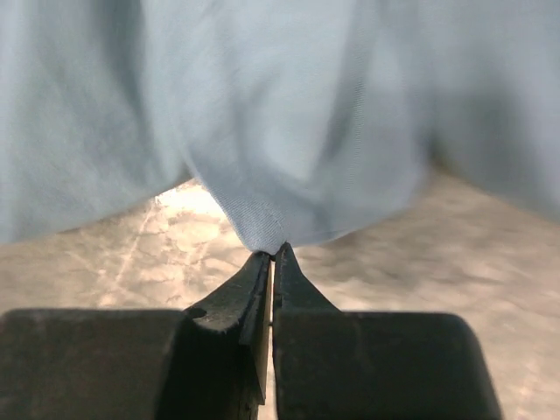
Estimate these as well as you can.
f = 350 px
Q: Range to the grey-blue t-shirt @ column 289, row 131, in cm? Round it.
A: I'd estimate 14 centimeters.
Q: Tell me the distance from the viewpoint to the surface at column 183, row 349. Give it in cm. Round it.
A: Its depth is about 3 centimeters.
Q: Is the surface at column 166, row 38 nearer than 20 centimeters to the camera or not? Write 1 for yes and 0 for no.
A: 1
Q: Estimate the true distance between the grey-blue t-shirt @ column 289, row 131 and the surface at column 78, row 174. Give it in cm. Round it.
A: Approximately 9 centimeters.
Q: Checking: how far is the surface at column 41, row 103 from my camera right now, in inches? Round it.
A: The surface at column 41, row 103 sits about 5 inches away.
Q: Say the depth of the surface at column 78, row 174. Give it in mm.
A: Close to 139 millimeters.
